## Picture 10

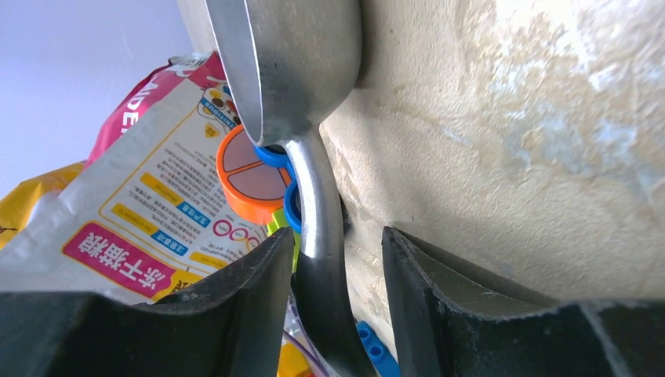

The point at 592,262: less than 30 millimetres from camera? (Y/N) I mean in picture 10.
N.

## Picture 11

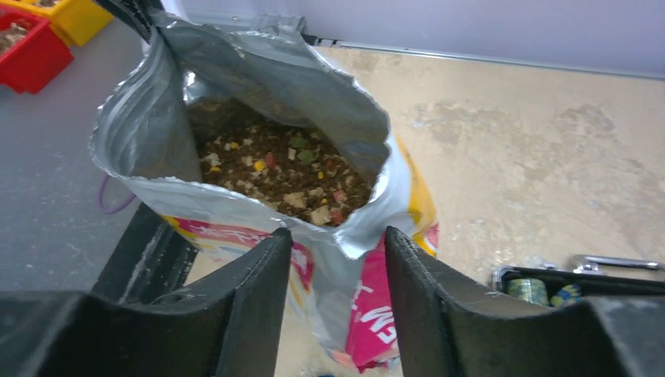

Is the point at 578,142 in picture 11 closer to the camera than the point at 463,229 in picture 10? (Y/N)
N.

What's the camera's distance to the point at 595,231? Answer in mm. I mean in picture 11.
423 millimetres.

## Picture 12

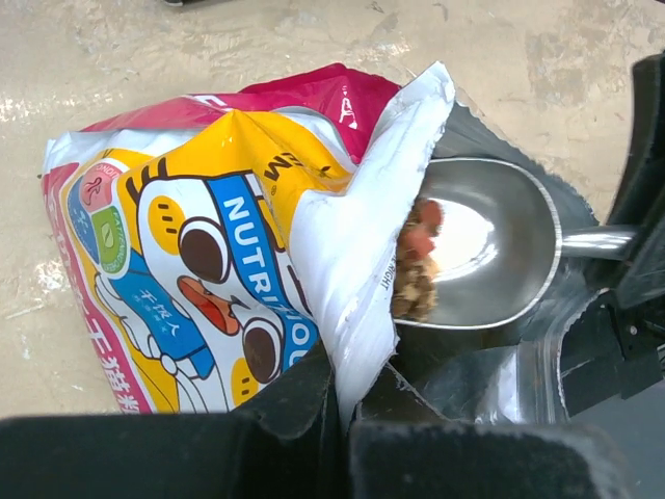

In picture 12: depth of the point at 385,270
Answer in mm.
100 millimetres.

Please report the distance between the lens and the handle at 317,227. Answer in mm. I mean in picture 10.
118 millimetres.

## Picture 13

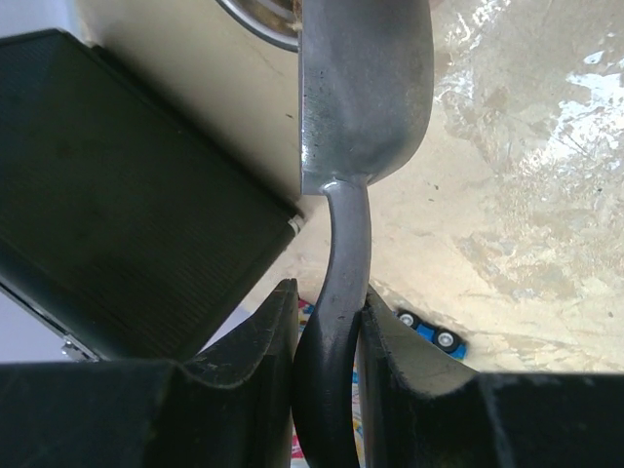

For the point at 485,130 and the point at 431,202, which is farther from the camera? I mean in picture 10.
The point at 431,202.

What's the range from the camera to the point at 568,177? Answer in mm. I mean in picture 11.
462 millimetres.

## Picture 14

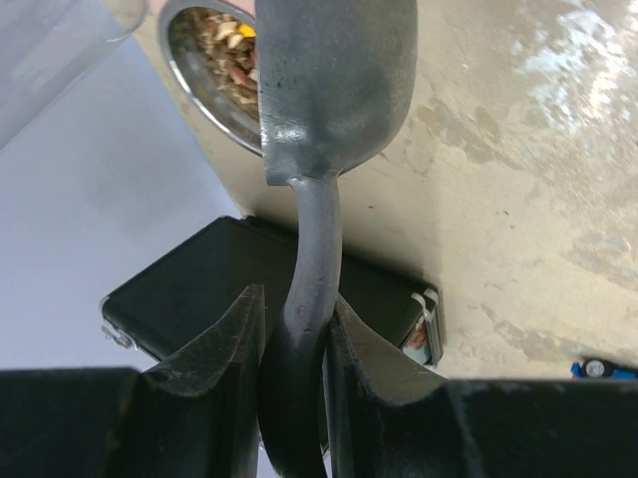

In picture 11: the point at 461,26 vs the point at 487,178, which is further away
The point at 461,26.

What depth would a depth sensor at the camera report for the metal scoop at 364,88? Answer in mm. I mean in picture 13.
110 millimetres.

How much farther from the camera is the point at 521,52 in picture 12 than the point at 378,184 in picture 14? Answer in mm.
74 millimetres.

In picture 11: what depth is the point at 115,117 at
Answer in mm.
182 millimetres.

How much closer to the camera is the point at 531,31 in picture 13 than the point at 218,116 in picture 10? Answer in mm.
138 millimetres.

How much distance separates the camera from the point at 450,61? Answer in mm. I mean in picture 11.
588 millimetres.

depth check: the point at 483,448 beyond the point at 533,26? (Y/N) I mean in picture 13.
N.

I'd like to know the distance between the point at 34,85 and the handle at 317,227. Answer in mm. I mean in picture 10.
781 millimetres.

